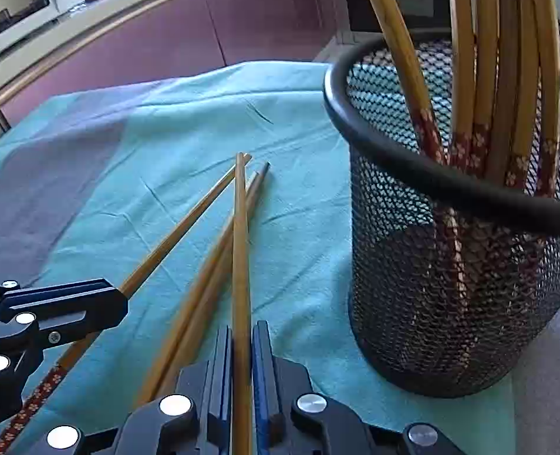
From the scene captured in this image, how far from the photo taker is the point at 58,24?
0.551 meters

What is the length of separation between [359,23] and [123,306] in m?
2.349

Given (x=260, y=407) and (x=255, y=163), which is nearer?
(x=260, y=407)

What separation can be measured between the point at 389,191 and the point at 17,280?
0.216 meters

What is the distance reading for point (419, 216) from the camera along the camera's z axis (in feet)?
0.220

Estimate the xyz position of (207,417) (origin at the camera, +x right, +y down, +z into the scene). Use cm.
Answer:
(-1.5, 4.2, 7.1)

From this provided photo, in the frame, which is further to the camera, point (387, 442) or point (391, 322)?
point (391, 322)

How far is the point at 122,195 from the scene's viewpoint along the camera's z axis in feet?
0.699

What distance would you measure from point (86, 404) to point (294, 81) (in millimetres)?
247

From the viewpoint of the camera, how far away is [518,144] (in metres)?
0.087

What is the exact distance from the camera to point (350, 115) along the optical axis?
67 mm

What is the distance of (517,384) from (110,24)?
2.830 feet

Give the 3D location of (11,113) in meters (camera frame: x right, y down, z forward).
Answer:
(-0.465, -0.212, 0.483)

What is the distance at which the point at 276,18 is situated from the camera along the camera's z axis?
1352 millimetres

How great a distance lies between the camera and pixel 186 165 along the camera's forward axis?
21.9 cm

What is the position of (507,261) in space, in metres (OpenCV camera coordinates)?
(0.044, 0.006, 0.059)

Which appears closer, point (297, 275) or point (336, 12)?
point (297, 275)

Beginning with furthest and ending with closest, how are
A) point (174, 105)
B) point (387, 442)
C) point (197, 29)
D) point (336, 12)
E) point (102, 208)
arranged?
1. point (336, 12)
2. point (197, 29)
3. point (174, 105)
4. point (102, 208)
5. point (387, 442)

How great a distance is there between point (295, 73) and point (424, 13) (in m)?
2.100

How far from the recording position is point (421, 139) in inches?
3.81

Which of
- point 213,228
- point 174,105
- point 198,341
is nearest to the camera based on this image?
point 198,341

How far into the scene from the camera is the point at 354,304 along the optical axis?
0.411 feet

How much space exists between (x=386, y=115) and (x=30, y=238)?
0.228 m
